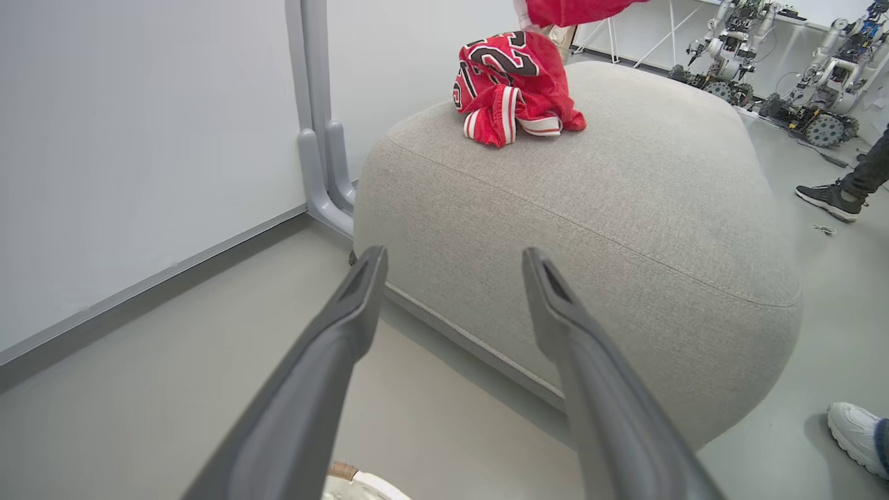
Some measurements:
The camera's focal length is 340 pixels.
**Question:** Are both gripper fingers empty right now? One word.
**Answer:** Yes

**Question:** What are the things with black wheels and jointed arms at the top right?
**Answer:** Wheeled robots.

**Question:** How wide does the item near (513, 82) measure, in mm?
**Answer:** 155 mm.

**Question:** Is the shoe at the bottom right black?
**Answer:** No, that shoe is white.

